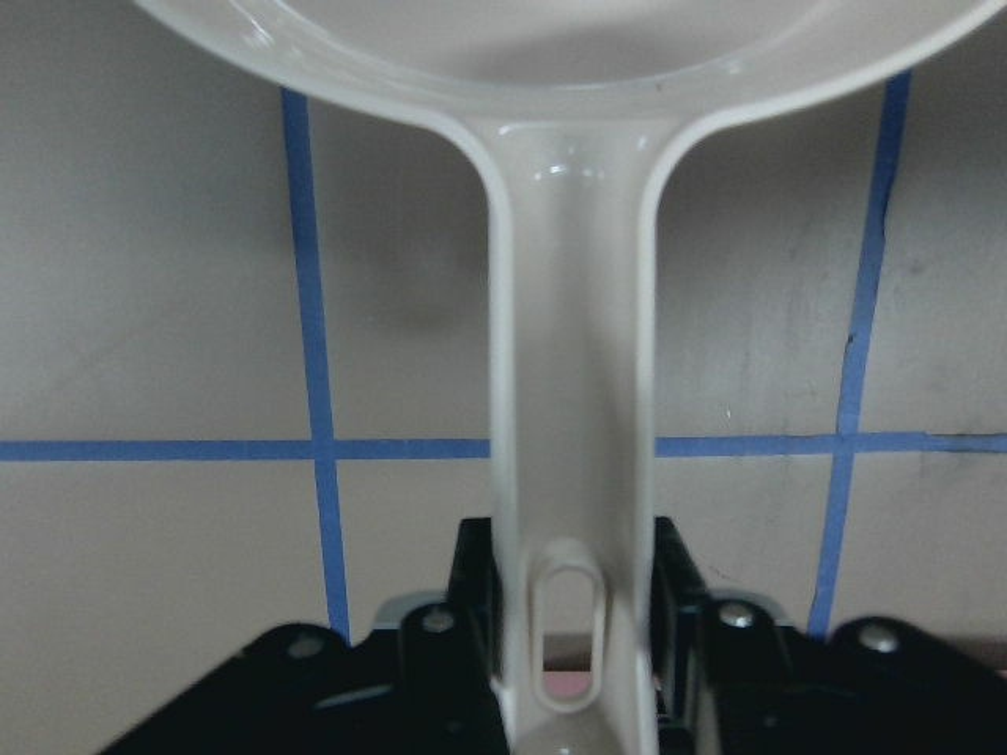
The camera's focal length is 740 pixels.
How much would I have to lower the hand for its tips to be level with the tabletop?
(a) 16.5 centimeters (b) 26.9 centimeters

a

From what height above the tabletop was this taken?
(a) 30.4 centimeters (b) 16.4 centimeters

a

